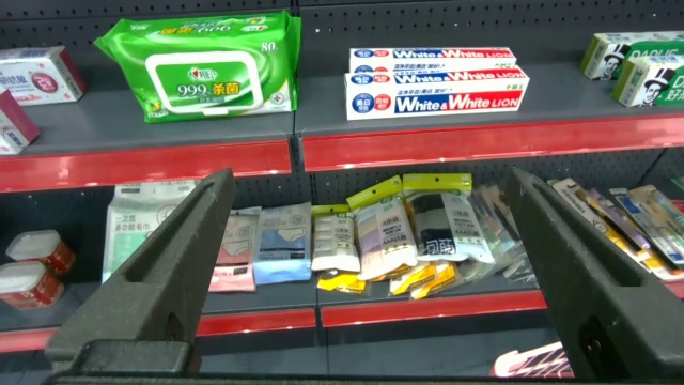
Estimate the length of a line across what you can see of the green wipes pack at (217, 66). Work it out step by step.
Physical size ≈ 18.1 cm
Edges: (123, 71), (296, 62)
Size in the image = √((296 − 123)² + (71 − 62)²) = 173 px
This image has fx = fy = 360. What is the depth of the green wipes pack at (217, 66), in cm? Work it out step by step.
Distance = focal length × physical size ÷ size in the image = 360 × 18.1 ÷ 173 = 37.7 cm
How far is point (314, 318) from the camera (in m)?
0.682
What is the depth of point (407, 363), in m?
0.943
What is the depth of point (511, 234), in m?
0.707
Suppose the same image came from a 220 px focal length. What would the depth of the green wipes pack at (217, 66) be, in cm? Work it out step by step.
Distance = focal length × physical size ÷ size in the image = 220 × 18.1 ÷ 173 = 23.0 cm
